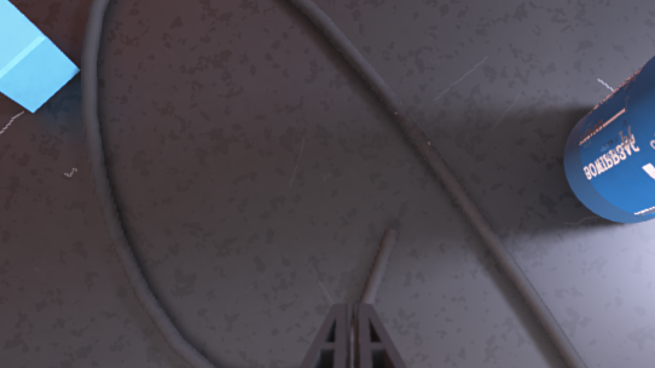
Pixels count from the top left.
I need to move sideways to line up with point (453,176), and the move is 1.7 inches right.
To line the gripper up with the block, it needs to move 5.1 inches left.
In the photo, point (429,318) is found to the right of the gripper.
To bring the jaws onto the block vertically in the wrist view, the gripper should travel 2.2 inches up.
